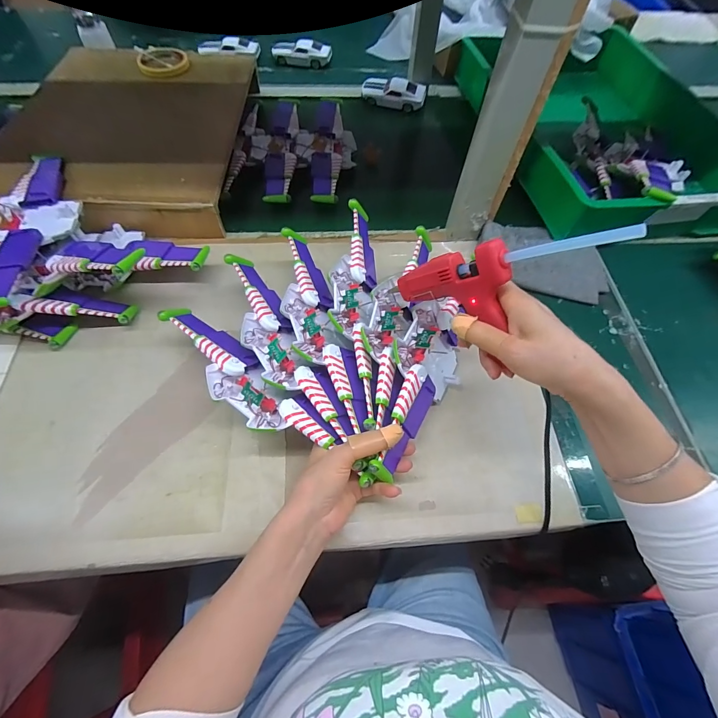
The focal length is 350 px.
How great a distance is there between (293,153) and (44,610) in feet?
2.543

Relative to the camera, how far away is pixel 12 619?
0.440 meters

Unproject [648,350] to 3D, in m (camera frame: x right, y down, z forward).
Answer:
(0.389, -0.012, 0.475)

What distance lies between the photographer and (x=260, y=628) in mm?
280

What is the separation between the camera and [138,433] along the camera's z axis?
0.396 meters

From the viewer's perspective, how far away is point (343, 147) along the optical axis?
658mm

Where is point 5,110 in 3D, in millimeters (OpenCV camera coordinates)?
(-686, -481, 684)

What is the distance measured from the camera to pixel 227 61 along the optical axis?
68.9 cm

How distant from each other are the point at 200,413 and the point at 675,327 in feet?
2.111

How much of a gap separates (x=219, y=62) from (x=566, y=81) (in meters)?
0.775

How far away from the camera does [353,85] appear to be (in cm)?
76.2

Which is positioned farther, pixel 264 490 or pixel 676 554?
pixel 264 490

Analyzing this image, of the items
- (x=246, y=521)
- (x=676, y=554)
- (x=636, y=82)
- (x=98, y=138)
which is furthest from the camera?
(x=636, y=82)

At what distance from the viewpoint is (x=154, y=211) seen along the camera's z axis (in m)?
0.502

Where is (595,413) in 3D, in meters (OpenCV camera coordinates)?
(0.187, 0.043, 0.278)

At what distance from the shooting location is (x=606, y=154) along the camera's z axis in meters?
0.616

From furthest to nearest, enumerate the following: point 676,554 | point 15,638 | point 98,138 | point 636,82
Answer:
point 636,82 > point 98,138 > point 15,638 > point 676,554

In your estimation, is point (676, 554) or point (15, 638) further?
point (15, 638)

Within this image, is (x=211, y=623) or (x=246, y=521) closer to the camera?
(x=211, y=623)

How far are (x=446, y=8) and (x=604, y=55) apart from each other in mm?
390

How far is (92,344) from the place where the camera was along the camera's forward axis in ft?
1.465

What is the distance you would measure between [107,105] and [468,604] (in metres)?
0.970

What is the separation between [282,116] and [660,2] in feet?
5.285
